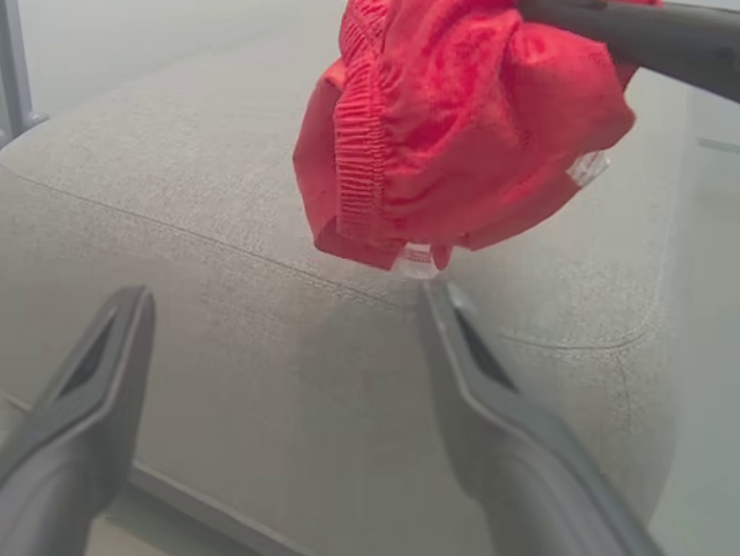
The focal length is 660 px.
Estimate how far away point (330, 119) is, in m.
0.239
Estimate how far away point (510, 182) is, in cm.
21.6
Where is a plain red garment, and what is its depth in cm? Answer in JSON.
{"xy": [468, 96], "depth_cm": 20.4}
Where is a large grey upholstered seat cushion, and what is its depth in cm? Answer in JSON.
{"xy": [140, 194], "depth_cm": 45.1}
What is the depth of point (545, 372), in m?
0.337
